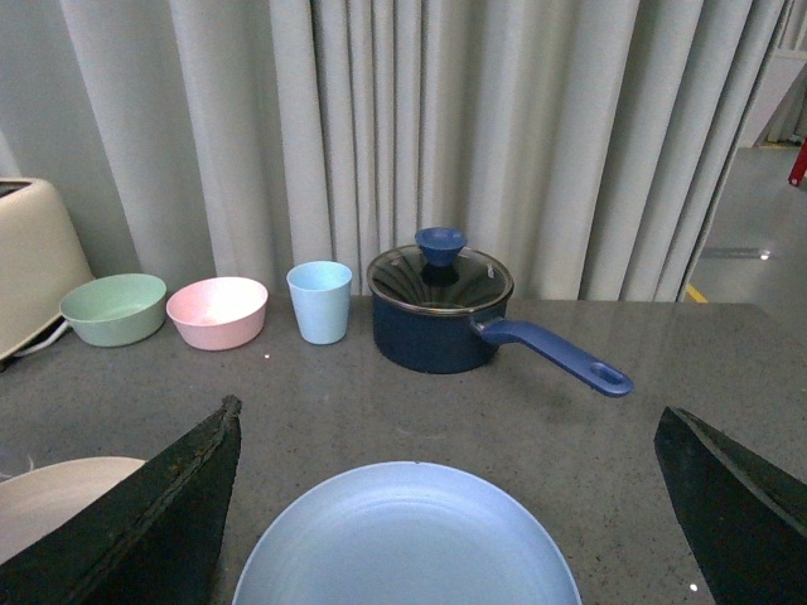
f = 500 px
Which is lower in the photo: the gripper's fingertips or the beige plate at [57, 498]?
the beige plate at [57, 498]
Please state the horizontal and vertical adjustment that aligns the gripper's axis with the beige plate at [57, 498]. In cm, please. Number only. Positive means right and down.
[-28.1, 25.6]
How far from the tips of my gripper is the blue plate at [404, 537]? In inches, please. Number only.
12.8
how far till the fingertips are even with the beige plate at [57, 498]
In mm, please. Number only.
187
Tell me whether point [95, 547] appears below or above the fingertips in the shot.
below
